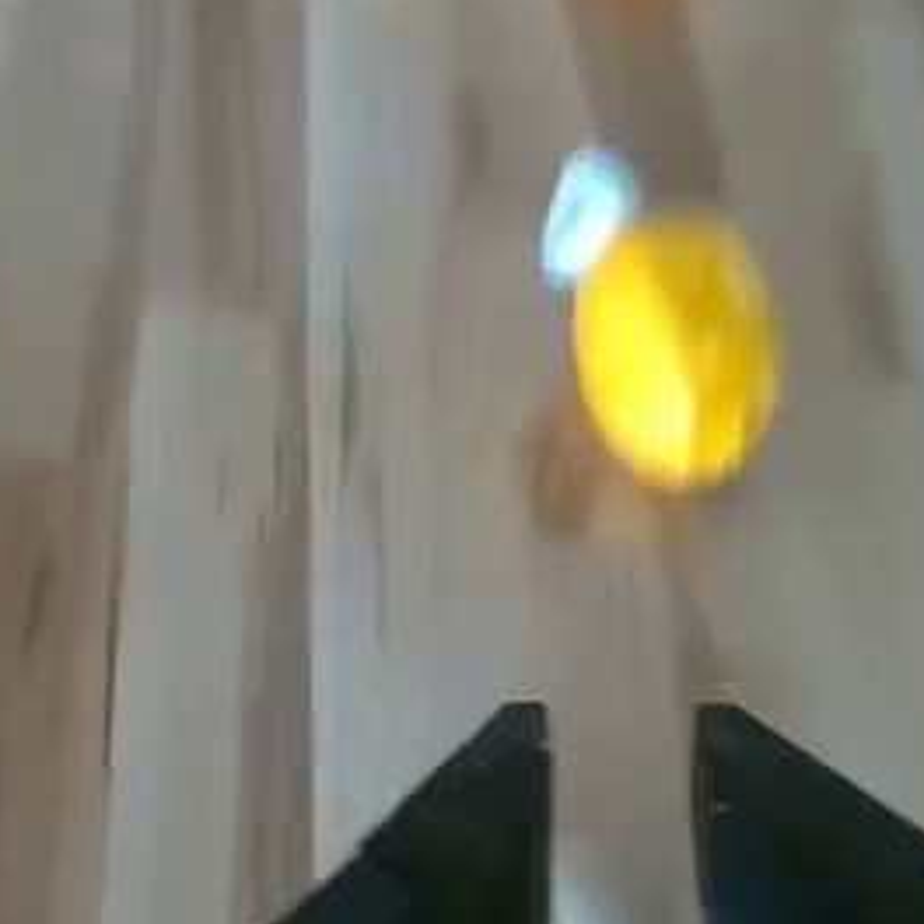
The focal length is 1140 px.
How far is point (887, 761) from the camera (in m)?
0.28
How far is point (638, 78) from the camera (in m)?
0.38
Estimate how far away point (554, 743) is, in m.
0.27
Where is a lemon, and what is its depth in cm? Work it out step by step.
Position in the image: (673, 306)
Opposite edges: (677, 218), (677, 488)
Span in the image = 488 - 218 = 270 px
Real span ≈ 6.9 cm
Depth = focal length · real span / span in the image = 1140 · 6.9 / 270 = 29.1 cm
